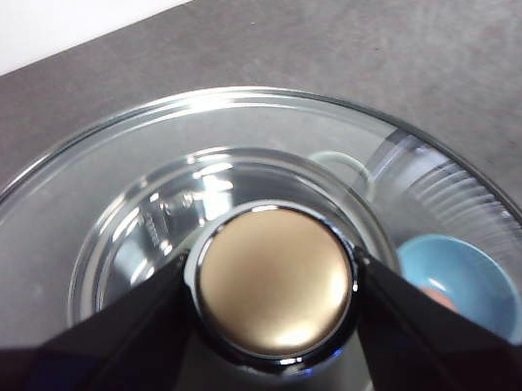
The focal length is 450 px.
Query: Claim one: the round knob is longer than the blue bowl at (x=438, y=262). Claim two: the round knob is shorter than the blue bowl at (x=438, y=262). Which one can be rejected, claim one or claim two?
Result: claim one
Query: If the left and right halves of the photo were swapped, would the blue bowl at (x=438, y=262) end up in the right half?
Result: no
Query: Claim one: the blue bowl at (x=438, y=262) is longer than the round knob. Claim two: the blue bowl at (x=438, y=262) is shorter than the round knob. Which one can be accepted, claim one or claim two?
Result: claim one
